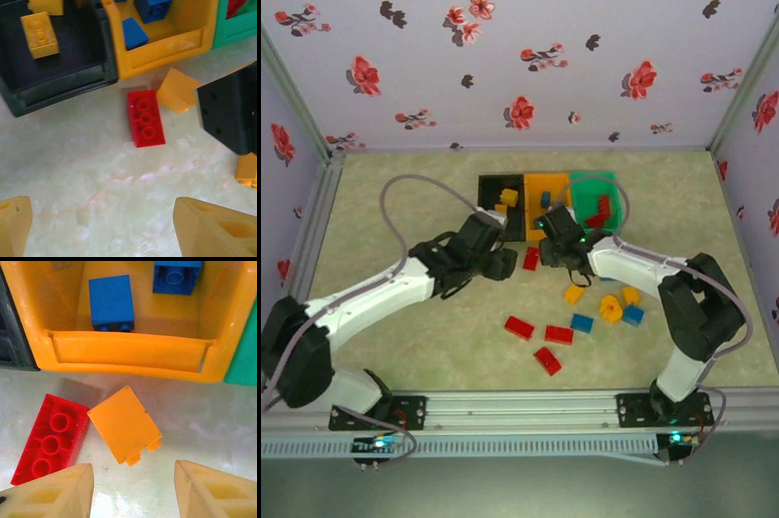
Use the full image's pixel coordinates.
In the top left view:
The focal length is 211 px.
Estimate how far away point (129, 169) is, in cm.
23.8
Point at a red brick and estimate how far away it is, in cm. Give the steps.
Position in the image: (146, 118)
Edge pixels: (139, 90), (150, 146)
Size in pixels = sqrt((150 - 139)^2 + (146 - 90)^2) = 57 px
True size ≈ 6.4 cm
Depth = focal length * true size / size in pixels = 211 * 6.4 / 57 = 23.7 cm
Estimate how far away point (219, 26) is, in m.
0.234
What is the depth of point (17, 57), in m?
0.263
